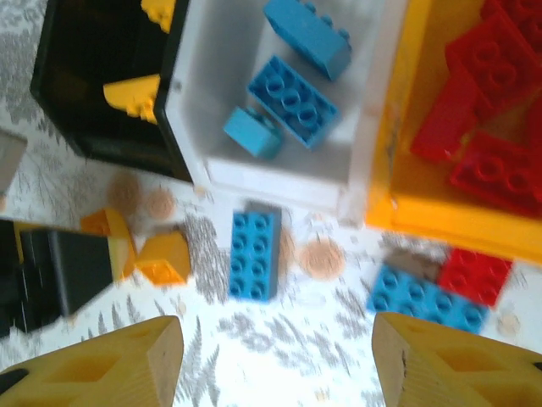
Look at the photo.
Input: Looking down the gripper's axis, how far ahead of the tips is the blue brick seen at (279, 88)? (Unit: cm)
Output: 17.3
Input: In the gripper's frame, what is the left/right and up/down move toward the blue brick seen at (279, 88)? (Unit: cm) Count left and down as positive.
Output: [-0.5, -4.7]
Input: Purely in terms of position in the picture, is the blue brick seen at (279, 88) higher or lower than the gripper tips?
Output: higher
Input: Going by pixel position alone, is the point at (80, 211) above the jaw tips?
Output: yes
